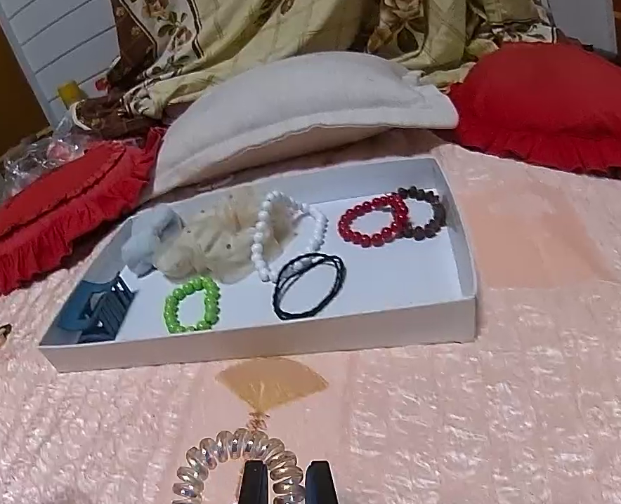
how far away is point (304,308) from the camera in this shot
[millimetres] 303 mm
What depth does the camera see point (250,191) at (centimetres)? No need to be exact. 43 cm
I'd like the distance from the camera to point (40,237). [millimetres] 480 mm
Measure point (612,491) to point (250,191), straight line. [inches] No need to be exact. 15 in
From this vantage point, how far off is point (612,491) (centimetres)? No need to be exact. 14 cm
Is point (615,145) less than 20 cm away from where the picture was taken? no
